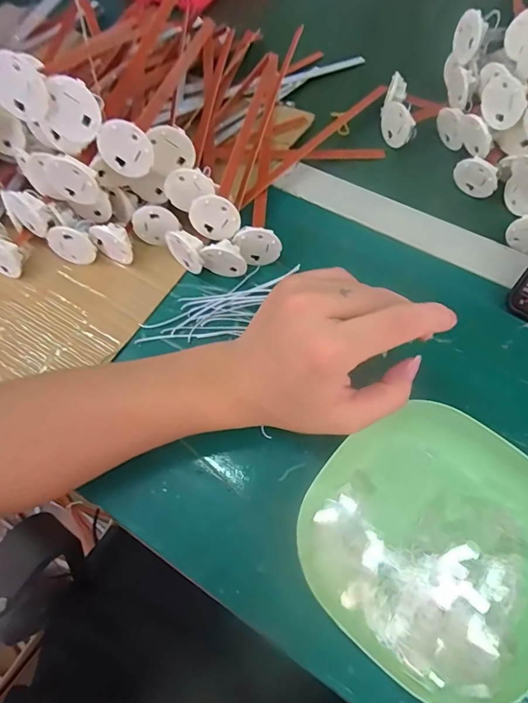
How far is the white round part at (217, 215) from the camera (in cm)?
32.3
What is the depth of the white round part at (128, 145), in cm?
28.9
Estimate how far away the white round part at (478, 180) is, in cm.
37.5
